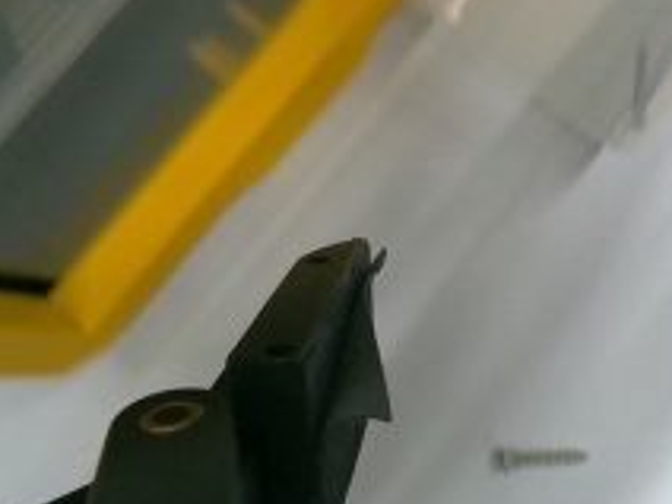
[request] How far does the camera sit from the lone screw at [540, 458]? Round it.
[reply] about 0.19 m
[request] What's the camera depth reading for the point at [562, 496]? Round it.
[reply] about 0.19 m
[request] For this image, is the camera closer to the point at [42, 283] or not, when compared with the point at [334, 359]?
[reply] no
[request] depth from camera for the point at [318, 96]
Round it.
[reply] about 0.21 m
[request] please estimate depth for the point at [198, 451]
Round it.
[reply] about 0.07 m
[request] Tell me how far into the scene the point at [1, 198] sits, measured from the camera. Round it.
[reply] about 0.16 m
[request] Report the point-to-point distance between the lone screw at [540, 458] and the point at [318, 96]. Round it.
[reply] about 0.12 m
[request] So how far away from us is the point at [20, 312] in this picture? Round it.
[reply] about 0.18 m
